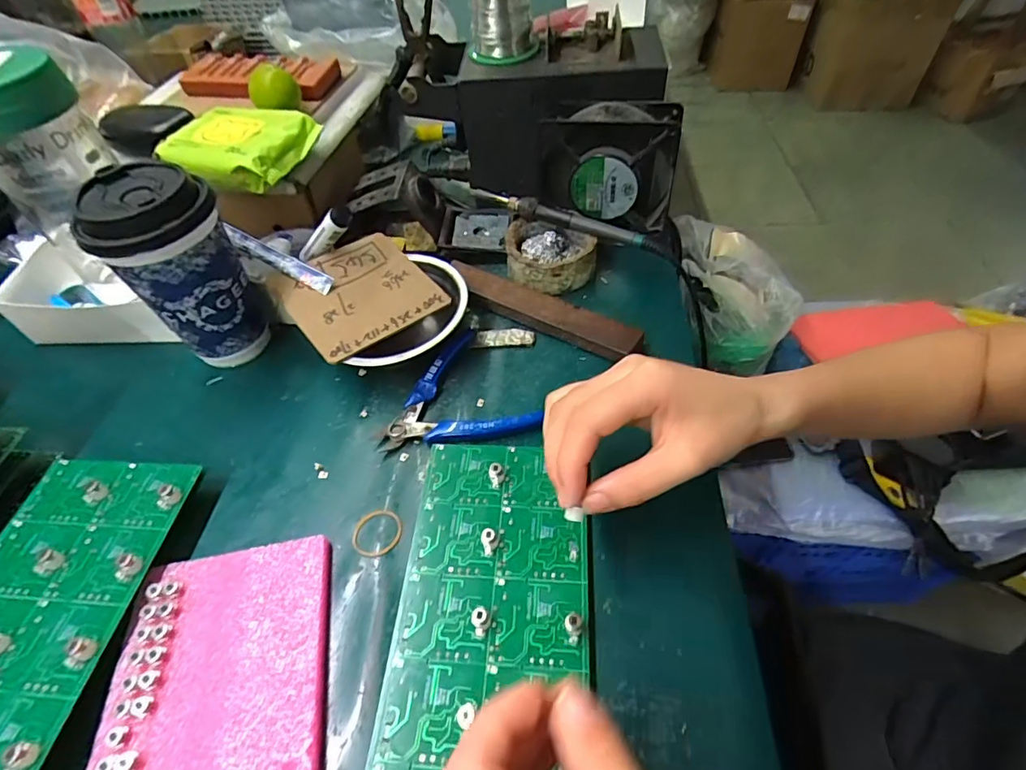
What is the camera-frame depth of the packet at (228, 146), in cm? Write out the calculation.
Opposite edges: (157, 145), (308, 154)
True span parallel to the image plane ≈ 13.1 cm
Span in the image = √((308 - 157)² + (154 - 145)²) = 151 px
Focal length ≈ 500 px
Depth = focal length · true span / span in the image = 500 · 13.1 / 151 = 43.4 cm
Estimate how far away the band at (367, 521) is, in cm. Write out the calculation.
Opposite edges: (352, 533), (402, 533)
True span parallel to the image plane ≈ 3.2 cm
Span in the image = 402 - 352 = 50 px
Depth = focal length · true span / span in the image = 500 · 3.2 / 50 = 32.0 cm
